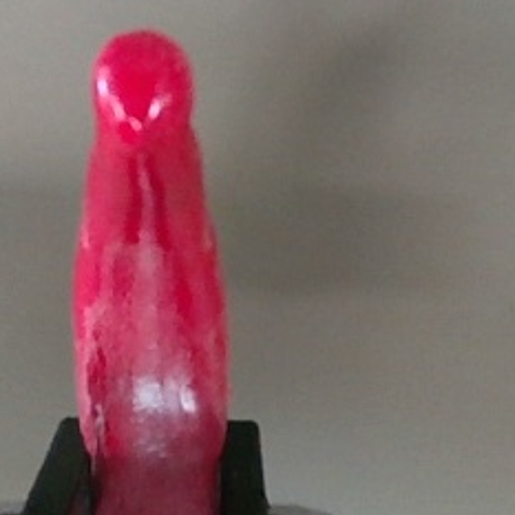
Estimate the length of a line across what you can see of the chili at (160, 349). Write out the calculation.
True size ≈ 2.5 cm
Edges: (74, 349), (228, 349)
Apparent size = 228 - 74 = 154 px
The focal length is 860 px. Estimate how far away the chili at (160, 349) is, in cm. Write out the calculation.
Distance = focal length · true size / apparent size = 860 · 2.5 / 154 = 14.0 cm
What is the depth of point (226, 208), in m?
0.241
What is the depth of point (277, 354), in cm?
25.9
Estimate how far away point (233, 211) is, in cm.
24.1
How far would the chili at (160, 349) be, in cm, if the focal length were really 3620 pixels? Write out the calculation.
Distance = focal length · true size / apparent size = 3620 · 2.5 / 154 = 58.8 cm
